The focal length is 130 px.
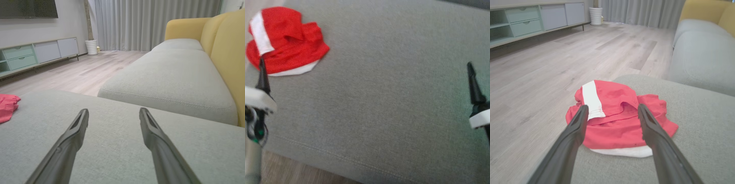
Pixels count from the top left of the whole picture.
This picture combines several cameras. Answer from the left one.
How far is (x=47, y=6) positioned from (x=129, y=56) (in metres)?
1.889

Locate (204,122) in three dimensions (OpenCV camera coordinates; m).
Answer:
(0.194, 0.072, 0.308)

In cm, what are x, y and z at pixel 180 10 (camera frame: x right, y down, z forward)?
(129.1, -183.4, 302.5)

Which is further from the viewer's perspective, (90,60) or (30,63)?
(90,60)

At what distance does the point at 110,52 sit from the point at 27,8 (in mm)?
2210

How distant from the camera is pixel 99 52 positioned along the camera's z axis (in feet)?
12.639

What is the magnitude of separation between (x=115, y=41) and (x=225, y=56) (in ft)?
11.424

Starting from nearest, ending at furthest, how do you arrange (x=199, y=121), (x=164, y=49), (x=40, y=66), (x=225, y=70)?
(x=199, y=121)
(x=225, y=70)
(x=164, y=49)
(x=40, y=66)

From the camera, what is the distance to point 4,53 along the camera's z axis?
160.3cm

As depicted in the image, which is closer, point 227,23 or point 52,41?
point 227,23

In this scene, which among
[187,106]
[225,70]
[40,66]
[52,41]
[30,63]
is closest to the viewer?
[187,106]

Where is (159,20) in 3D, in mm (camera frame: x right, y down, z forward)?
(885, -1748, 3263)

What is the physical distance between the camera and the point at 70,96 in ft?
1.520

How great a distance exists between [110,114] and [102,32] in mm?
4102

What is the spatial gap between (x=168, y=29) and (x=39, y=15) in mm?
2356

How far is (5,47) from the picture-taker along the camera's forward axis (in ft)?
5.201

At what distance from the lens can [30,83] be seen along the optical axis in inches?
66.64

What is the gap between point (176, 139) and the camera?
24.0 centimetres

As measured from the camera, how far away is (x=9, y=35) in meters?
1.834

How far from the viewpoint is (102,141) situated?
0.769 ft

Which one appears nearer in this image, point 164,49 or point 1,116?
point 1,116

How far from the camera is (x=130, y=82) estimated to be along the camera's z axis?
1.911 ft

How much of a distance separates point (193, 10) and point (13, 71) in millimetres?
3650
